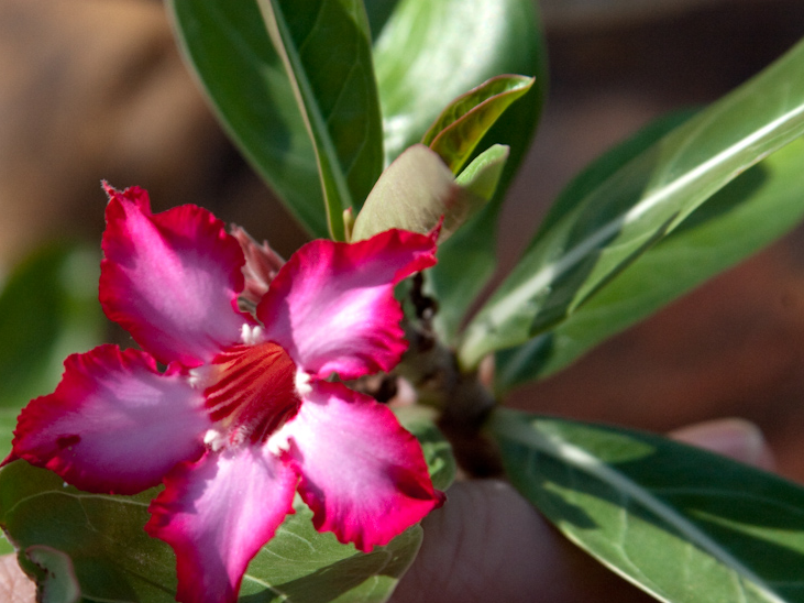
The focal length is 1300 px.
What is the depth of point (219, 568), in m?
0.157
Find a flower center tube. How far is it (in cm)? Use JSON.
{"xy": [250, 393], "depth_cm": 17.2}
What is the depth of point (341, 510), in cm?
15.9
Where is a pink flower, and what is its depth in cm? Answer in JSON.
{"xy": [238, 392], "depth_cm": 17.3}
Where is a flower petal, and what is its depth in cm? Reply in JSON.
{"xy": [112, 424], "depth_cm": 16.3}
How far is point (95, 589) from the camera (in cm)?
16.3
